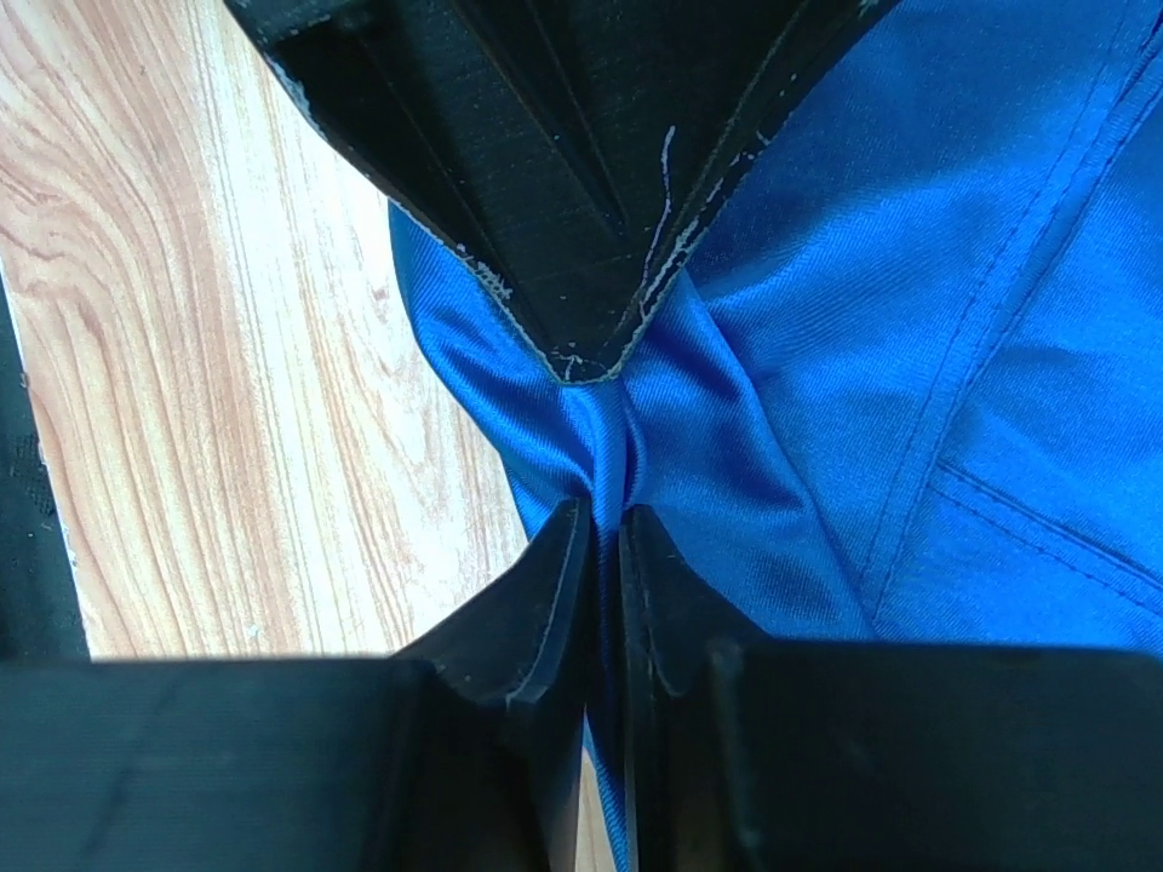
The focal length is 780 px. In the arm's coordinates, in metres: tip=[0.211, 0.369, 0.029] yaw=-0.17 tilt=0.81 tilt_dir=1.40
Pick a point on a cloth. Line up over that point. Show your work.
Cloth: at (992, 413)
Going straight down, the gripper lands at: (600, 514)
Error right in the picture: about 0.077 m
Error up in the picture: about 0.019 m
Picture right, in the arm's axes = (cos(yaw), sin(yaw)) = (cos(-0.17), sin(-0.17)) = (0.986, -0.169)
Picture up, in the arm's axes = (-sin(yaw), cos(yaw)) = (0.169, 0.986)
Move = error right * picture right + error up * picture up = 0.077 * (0.986, -0.169) + 0.019 * (0.169, 0.986) = (0.079, 0.006) m
Goal = tip + move = (0.211, 0.369) + (0.079, 0.006) = (0.290, 0.375) m
Distance to move = sqrt(0.079^2 + 0.006^2) = 0.079 m
Lined up before the move (within 0.02 m)? 0.079 >= 0.02, so no
